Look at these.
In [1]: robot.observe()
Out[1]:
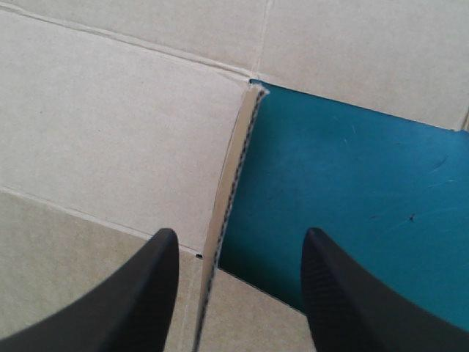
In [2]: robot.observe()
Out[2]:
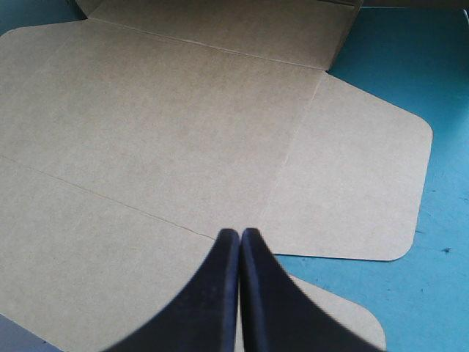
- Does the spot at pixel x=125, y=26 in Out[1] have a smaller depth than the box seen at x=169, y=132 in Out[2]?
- yes
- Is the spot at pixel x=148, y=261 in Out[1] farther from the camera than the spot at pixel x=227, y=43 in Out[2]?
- no
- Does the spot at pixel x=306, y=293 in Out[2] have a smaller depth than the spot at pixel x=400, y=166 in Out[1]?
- no
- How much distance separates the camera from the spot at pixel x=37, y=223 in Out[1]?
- 0.247 meters
